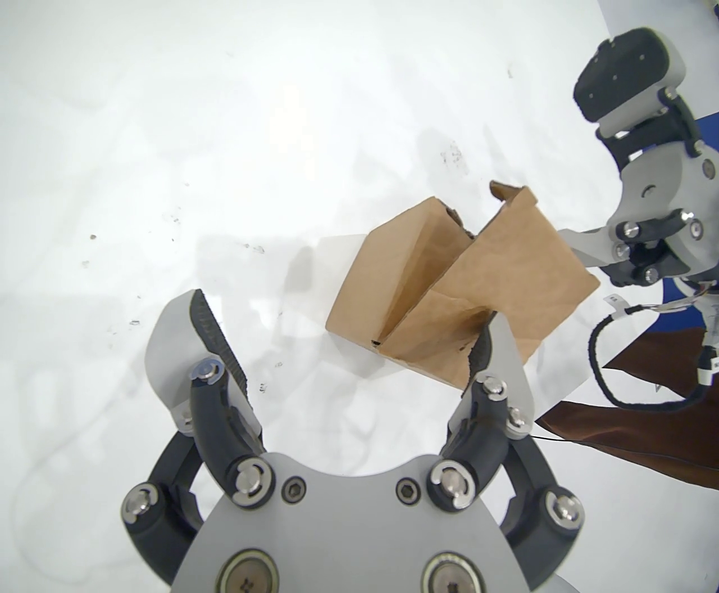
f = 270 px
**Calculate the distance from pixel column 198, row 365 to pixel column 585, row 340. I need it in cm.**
about 40.8 cm

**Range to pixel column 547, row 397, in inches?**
about 11.4 in

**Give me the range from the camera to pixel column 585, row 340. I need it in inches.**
about 12.4 in

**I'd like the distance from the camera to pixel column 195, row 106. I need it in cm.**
about 16.0 cm

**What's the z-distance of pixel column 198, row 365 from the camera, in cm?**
about 7.9 cm

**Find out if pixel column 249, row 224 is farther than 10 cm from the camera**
yes

